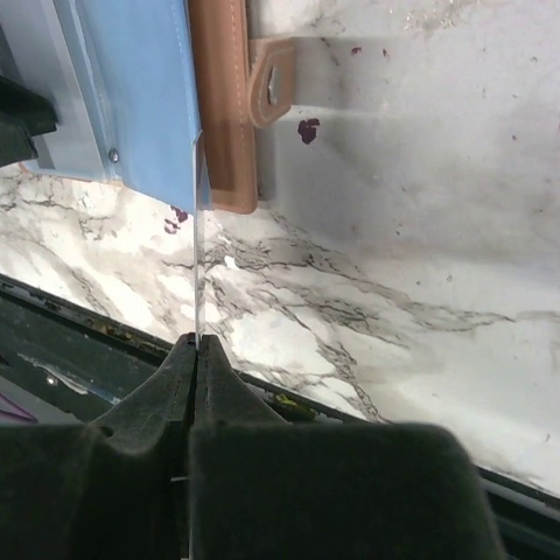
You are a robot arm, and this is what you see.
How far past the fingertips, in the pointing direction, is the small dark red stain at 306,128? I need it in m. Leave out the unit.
0.067
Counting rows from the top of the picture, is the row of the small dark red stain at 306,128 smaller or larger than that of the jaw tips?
Smaller
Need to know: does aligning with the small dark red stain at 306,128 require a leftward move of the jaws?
No
